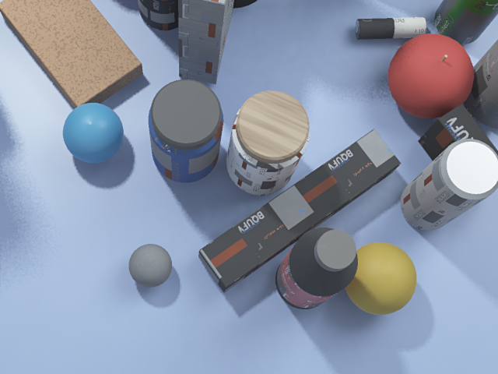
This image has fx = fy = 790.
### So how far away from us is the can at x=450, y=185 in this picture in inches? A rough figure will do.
26 inches, roughly.

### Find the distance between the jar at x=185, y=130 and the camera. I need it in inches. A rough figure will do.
I'd say 26 inches.

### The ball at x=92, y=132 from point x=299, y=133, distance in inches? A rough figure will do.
Around 8 inches, point to point.

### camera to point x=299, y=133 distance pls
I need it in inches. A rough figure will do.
The depth is 26 inches.

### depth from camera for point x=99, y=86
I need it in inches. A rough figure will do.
The camera is 30 inches from point x=99, y=86.

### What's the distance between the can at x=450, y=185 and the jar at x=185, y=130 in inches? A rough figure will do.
9 inches or so.

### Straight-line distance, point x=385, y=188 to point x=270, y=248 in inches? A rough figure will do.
My estimate is 6 inches.

